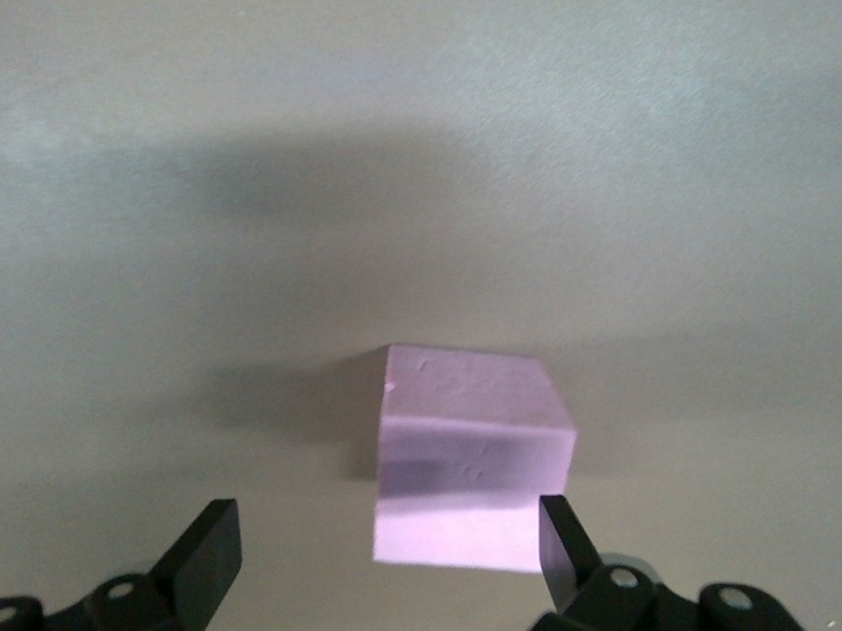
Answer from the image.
The estimated depth of the lone pink cube at 474,434 from the camera is 166 mm.
To aim directly at the lone pink cube at 474,434, the end effector must shift, in its own camera frame, up.
To reach the lone pink cube at 474,434, the hand has to go right.
